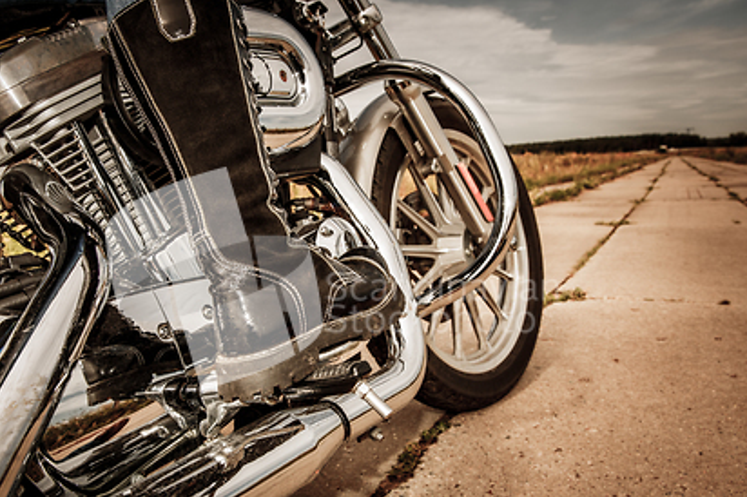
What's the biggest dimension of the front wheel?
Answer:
about 2.2ft
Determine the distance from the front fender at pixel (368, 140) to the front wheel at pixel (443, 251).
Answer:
about 1.0ft
